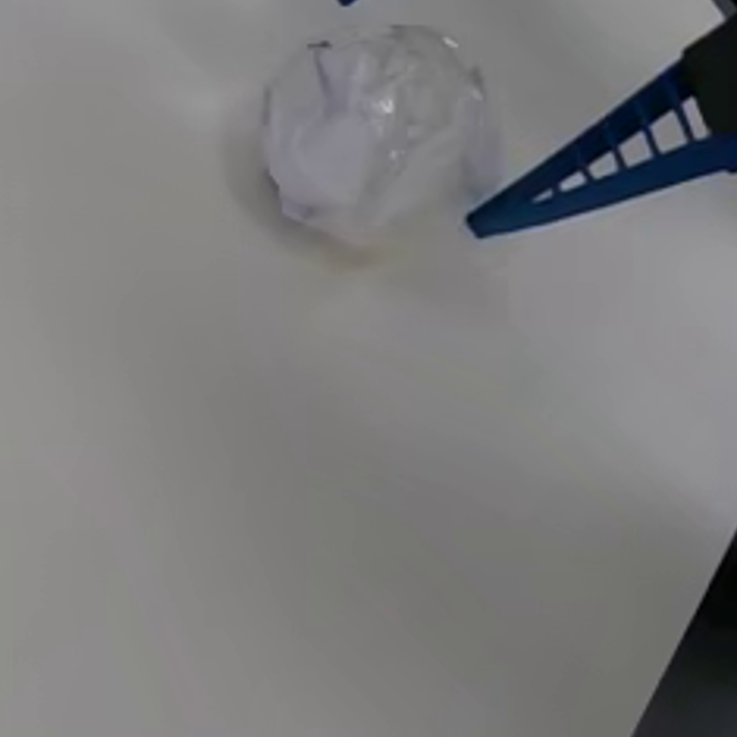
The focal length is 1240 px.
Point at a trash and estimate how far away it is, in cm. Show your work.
Position in the image: (365, 127)
Endpoints: (349, 32), (399, 220)
Apparent size = √((399 - 349)² + (220 - 32)²) = 195 px
True size ≈ 6.1 cm
Distance from the camera = focal length × true size / apparent size = 1240 × 6.1 / 195 = 38.8 cm
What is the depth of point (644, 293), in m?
0.490
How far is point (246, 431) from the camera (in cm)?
34.6
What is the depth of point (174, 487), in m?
0.322
